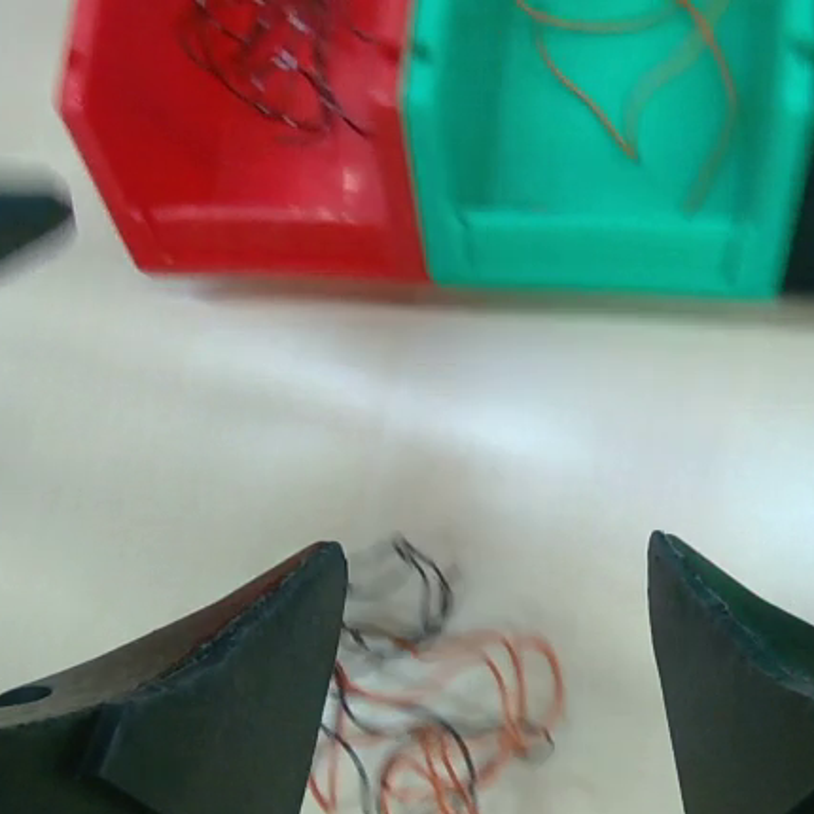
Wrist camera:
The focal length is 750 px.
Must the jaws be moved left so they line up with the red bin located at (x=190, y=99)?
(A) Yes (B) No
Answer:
(A) Yes
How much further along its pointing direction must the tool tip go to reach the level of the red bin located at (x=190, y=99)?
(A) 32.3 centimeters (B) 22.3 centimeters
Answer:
(B) 22.3 centimeters
